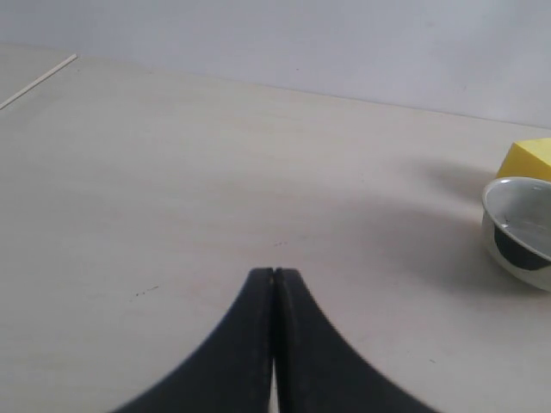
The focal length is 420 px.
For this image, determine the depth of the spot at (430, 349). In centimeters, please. In this image, the depth of the spot at (430, 349) is roughly 30.5 centimeters.
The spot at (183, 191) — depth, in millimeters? Measured from the camera, the spot at (183, 191) is 423 millimeters away.
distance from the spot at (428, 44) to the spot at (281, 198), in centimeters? The Euclidean distance from the spot at (428, 44) to the spot at (281, 198) measures 33.7 centimeters.
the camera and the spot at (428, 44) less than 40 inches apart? Yes.
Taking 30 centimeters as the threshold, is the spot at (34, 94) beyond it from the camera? Yes.
